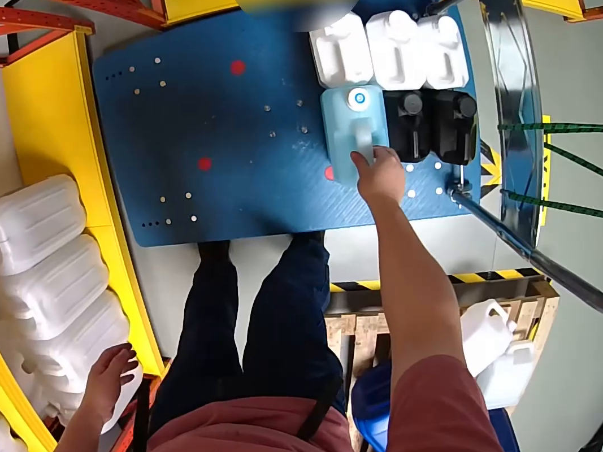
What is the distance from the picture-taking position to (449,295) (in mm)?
376

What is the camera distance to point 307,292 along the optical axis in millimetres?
724

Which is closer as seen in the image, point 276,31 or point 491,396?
point 276,31

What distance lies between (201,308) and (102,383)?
1.535 feet

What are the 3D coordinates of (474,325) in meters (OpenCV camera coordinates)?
(0.581, 0.305, 1.002)

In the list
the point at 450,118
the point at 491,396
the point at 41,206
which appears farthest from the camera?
the point at 491,396

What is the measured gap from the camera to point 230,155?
91.5 centimetres

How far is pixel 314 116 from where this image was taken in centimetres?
87.2

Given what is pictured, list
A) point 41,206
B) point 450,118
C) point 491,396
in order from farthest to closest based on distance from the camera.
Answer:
point 491,396
point 41,206
point 450,118

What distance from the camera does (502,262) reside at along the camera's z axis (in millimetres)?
1197

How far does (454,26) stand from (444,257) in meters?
0.885

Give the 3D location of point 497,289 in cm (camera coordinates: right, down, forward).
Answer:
(81.2, 23.8, 123.3)

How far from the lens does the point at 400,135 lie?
2.300 ft

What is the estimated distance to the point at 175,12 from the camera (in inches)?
32.86

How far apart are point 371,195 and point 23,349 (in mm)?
1108

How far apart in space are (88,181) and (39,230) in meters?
0.284

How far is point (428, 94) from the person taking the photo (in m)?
0.683

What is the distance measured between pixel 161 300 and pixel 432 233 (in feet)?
3.695

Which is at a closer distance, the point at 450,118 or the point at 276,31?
the point at 450,118

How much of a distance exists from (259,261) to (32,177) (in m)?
0.980

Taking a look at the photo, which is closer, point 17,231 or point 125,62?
point 17,231

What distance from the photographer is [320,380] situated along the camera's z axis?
0.516 m

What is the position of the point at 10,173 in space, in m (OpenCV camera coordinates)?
(-0.961, -0.196, 0.857)
